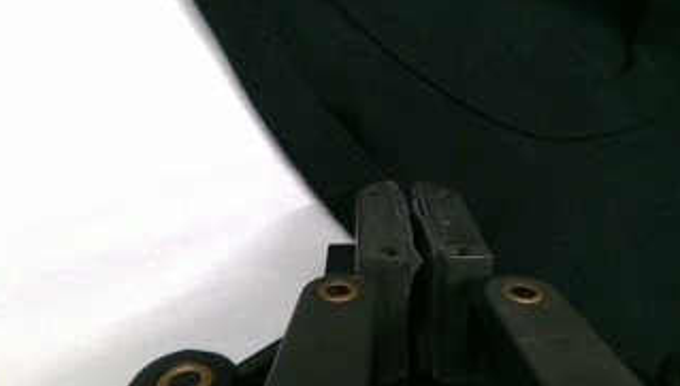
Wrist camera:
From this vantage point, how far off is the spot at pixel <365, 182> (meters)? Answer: It's roughly 0.135 meters from the lens.
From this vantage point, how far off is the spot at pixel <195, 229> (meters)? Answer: It's roughly 0.135 meters from the lens.
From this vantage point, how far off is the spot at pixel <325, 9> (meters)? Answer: It's roughly 0.172 meters from the lens.
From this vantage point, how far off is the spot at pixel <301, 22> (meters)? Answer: It's roughly 0.169 meters from the lens.
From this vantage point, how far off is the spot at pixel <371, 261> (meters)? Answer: It's roughly 0.080 meters from the lens.
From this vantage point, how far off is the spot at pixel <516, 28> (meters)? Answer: It's roughly 0.184 meters from the lens.
